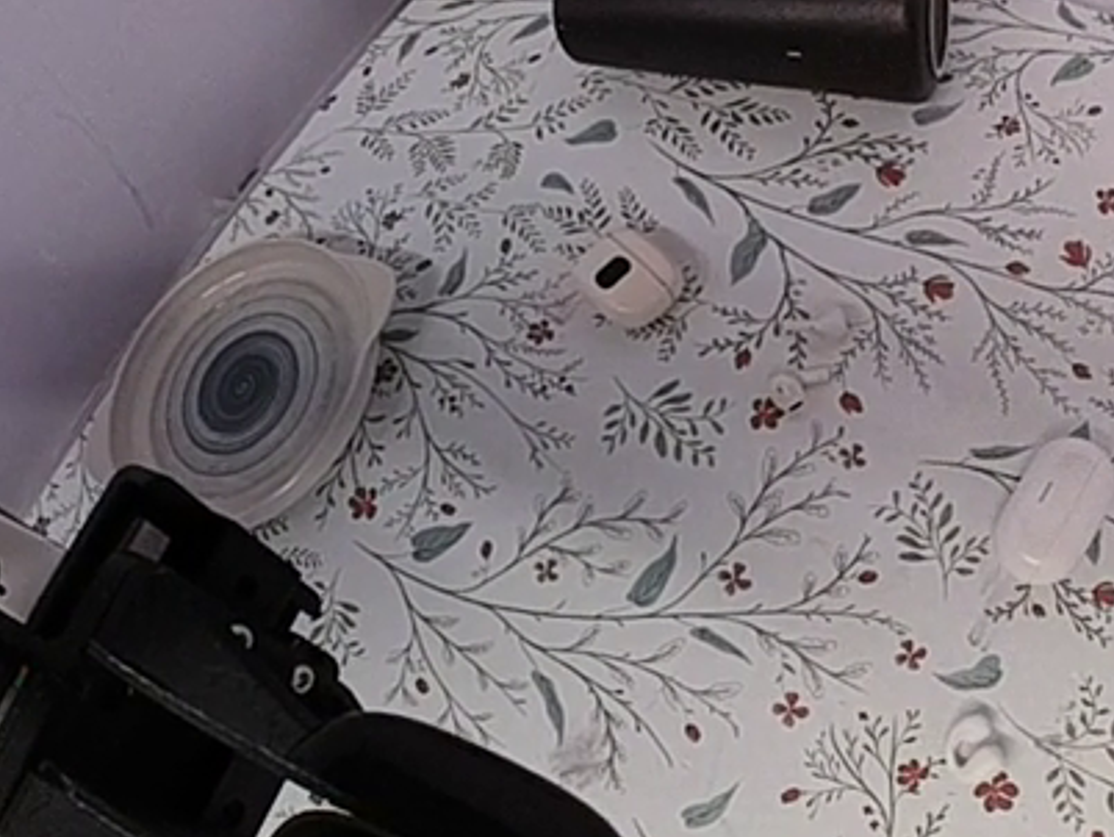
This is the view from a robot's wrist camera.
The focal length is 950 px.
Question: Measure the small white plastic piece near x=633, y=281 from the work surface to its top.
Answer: It's 2.5 centimetres tall.

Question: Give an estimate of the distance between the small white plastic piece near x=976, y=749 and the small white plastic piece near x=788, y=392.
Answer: That's roughly 17.8 centimetres.

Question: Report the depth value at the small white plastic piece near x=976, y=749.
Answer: Approximately 33.7 centimetres.

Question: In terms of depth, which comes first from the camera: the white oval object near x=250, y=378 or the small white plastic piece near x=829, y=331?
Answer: Going with the small white plastic piece.

